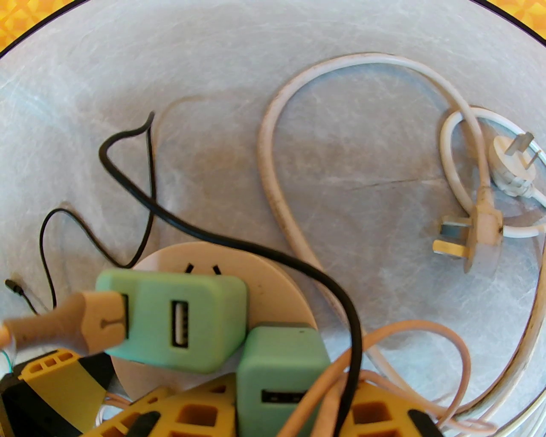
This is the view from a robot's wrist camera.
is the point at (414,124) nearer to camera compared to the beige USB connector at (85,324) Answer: no
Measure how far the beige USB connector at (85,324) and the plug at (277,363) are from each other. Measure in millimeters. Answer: approximately 47mm
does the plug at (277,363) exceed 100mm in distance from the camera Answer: no
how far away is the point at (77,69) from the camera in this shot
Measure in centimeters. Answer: approximately 16.1cm
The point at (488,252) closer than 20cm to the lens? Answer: yes
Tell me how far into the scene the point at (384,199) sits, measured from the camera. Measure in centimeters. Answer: approximately 14.2cm
